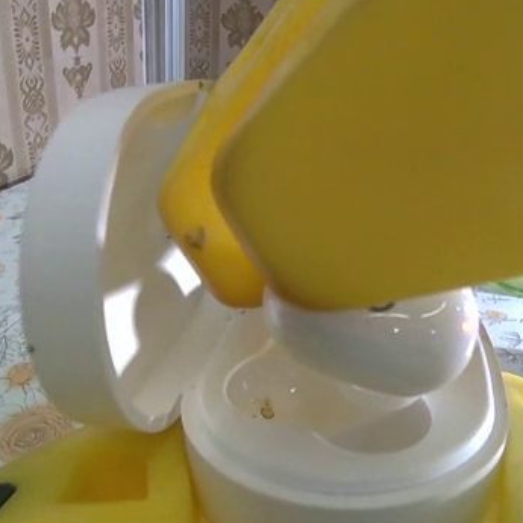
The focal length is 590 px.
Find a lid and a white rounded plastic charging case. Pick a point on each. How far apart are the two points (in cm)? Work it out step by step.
Lid: at (125, 325), depth ≈ 5.9 cm
White rounded plastic charging case: at (310, 467), depth ≈ 5.7 cm
Difference across the image ≈ 2.3 cm
Depth difference = 5.9 − 5.7 = 0.2 cm
Total distance = √(difference across the image² + depth difference²) = √(2.3² + 0.2²) = 2.3 cm
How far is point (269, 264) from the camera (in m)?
0.046
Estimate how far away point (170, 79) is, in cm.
82.7
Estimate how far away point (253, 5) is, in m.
0.772
